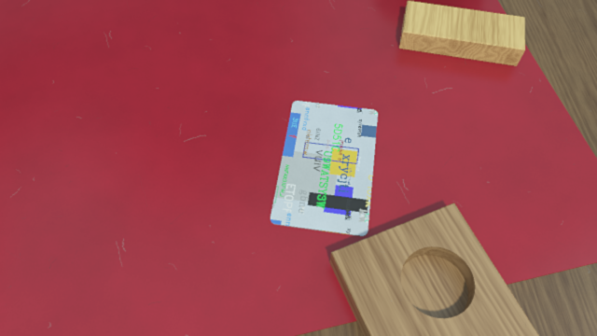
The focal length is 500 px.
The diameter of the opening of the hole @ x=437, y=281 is 4 cm.
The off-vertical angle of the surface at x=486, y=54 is 0 deg.
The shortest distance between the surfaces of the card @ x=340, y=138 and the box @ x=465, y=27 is 6 cm.
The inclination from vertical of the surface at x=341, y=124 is 90 deg.
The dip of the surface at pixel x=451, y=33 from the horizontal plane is 2 deg.
